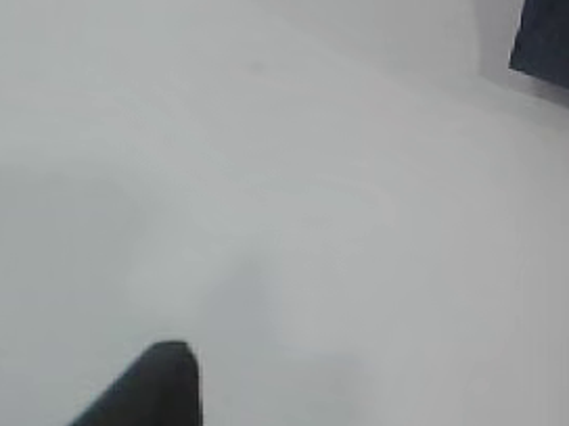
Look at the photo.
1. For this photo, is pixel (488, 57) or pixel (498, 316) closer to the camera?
pixel (498, 316)
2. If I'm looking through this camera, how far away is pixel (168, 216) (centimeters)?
roughly 34.9 cm
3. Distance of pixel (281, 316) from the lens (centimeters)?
roughly 32.5 cm
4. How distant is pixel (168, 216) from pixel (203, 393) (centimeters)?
roughly 6.5 cm
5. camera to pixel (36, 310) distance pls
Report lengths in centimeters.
roughly 33.1 cm
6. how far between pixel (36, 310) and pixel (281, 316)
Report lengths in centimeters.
roughly 7.6 cm
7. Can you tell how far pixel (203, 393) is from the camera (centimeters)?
roughly 31.3 cm
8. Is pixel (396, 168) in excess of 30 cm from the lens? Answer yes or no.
yes
